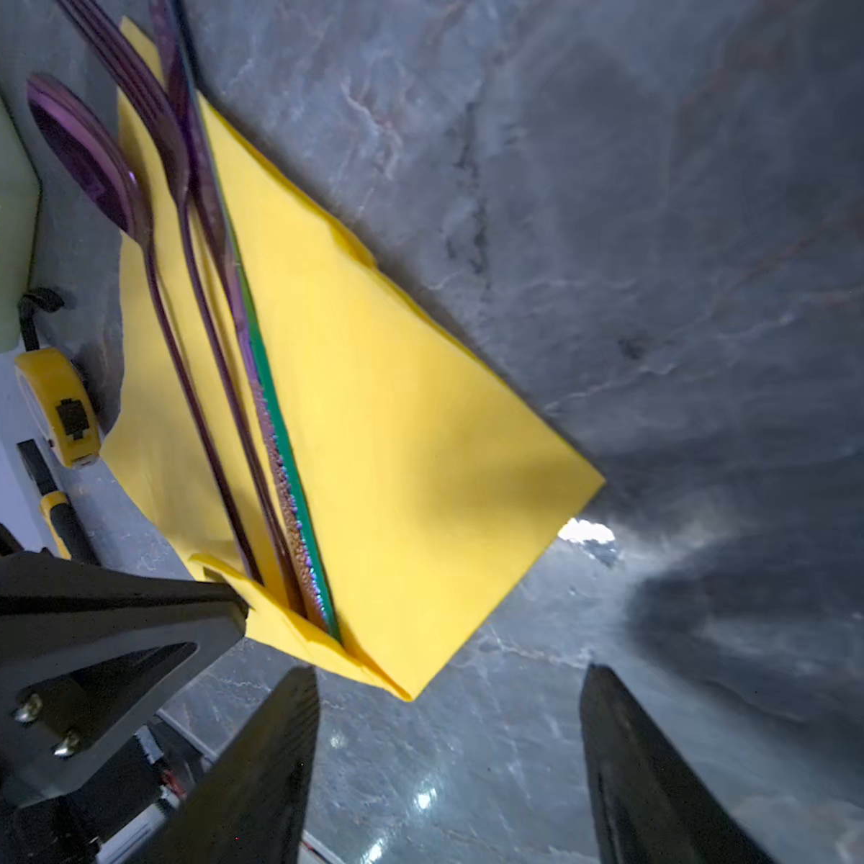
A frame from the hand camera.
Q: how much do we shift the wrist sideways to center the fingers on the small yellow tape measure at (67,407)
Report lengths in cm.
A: Probably 20.9 cm left.
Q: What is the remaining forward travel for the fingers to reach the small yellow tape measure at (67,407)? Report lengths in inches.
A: Roughly 7.2 in ahead of the tips.
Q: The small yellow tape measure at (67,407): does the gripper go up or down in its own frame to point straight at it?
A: Go down.
